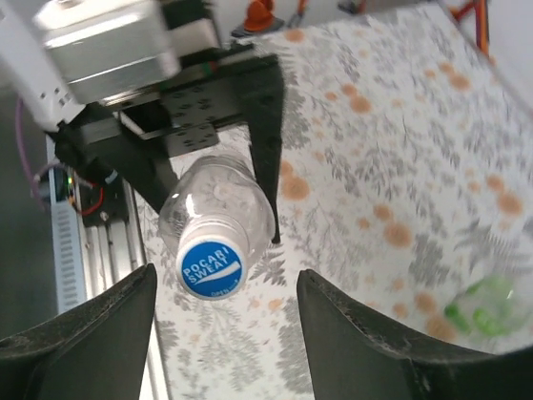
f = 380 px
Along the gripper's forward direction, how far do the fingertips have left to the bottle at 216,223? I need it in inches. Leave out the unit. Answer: 0.8
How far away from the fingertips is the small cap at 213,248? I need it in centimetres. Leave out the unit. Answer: 1.2
